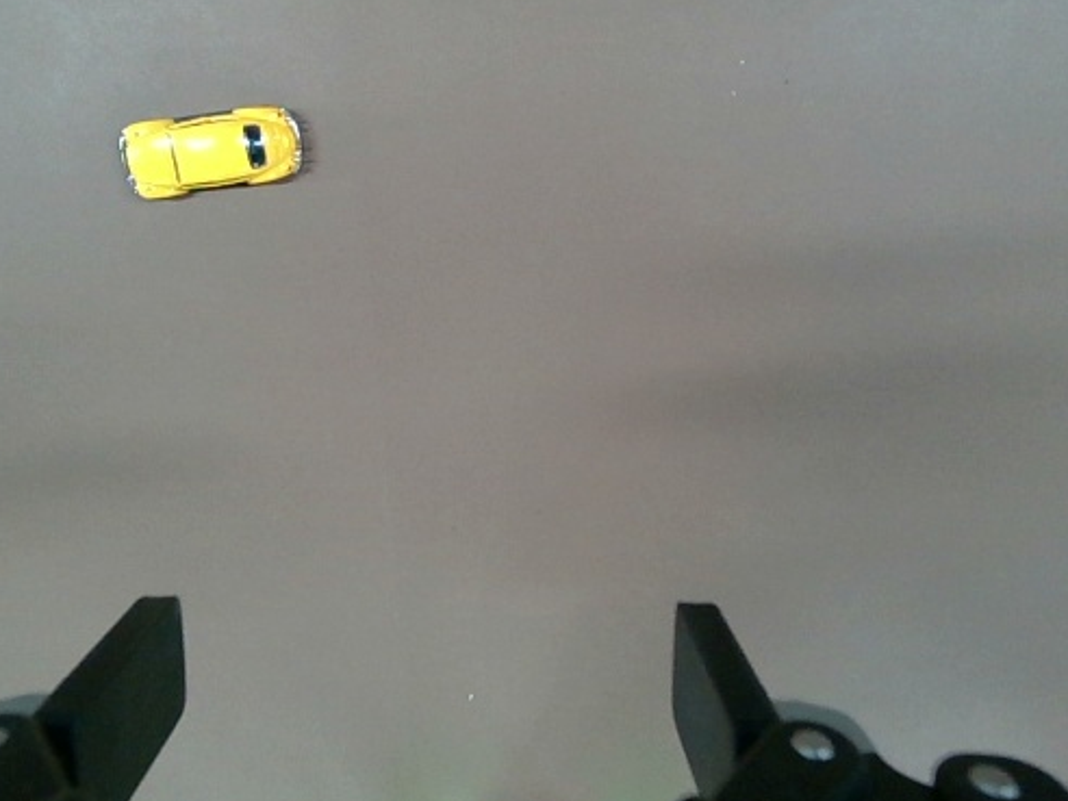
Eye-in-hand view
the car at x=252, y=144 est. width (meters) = 0.043
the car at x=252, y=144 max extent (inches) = 4.3
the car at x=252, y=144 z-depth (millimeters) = 497
